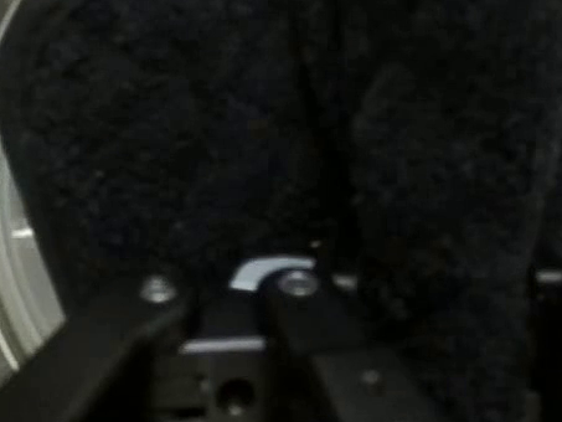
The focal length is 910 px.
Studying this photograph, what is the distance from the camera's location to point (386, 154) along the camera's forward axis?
6.17 inches

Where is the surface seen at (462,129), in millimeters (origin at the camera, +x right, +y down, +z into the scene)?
(30, -14, 154)

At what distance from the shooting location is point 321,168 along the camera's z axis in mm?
166

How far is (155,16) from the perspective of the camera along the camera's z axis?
0.503 ft

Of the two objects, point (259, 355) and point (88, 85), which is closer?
point (259, 355)

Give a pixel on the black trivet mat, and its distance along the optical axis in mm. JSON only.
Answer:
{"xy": [397, 76], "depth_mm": 154}

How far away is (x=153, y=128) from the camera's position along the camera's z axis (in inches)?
6.36

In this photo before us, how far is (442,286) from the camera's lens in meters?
0.154

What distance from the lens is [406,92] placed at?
154 mm

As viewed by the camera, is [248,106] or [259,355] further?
[248,106]

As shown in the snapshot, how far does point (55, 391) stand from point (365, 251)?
0.240 ft

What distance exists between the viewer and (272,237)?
172 mm

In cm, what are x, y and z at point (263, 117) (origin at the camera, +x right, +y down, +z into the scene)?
(-0.3, -1.7, 16.2)

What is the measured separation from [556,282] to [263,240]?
59 mm

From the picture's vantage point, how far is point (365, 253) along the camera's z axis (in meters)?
0.163

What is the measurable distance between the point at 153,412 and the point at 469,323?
58 millimetres
